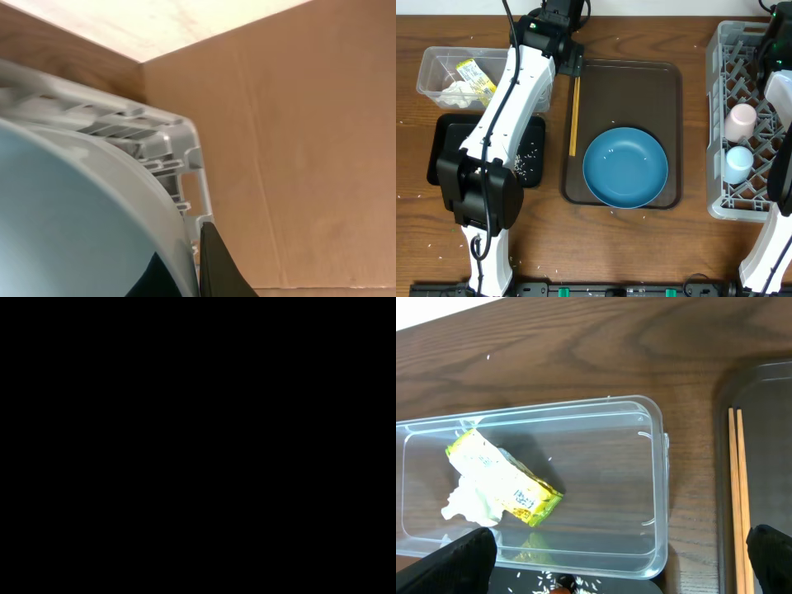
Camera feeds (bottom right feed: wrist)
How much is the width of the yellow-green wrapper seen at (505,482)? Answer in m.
I'd estimate 0.051 metres.

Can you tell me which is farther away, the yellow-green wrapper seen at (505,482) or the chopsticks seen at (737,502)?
That's the yellow-green wrapper.

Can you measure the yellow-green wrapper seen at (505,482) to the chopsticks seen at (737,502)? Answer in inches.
Just about 9.6 inches.

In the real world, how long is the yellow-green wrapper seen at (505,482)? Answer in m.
It comes to about 0.131 metres.

